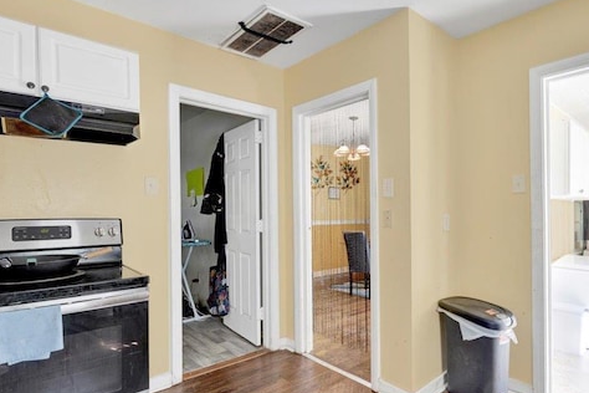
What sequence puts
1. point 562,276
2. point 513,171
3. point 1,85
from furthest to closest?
point 562,276 → point 513,171 → point 1,85

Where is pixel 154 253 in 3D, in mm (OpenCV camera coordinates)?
(-939, 393, 2512)

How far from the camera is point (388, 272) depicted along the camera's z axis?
2.26 metres

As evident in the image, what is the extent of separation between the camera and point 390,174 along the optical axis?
2.28 meters

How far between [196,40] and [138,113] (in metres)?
0.91

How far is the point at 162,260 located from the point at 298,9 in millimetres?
1884

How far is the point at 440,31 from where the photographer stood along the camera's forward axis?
2418 millimetres

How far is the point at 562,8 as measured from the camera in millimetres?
2015

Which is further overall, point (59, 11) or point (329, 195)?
point (329, 195)

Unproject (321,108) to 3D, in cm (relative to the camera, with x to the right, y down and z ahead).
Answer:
(23, -69, 283)

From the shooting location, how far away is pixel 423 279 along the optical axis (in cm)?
218

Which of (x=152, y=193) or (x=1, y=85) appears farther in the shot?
(x=152, y=193)

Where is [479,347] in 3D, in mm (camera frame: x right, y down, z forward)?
(1118, 913, 1985)

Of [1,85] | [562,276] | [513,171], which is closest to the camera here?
[1,85]

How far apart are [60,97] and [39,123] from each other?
17 centimetres

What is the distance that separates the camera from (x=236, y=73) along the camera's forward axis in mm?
2959

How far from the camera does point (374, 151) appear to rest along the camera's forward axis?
2.38 meters

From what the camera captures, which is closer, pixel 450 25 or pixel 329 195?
pixel 450 25

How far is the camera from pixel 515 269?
2.17 metres

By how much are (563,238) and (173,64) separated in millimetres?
3709

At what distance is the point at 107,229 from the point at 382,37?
7.02ft

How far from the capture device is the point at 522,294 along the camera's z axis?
2.13 metres

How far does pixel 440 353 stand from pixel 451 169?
1.29 metres
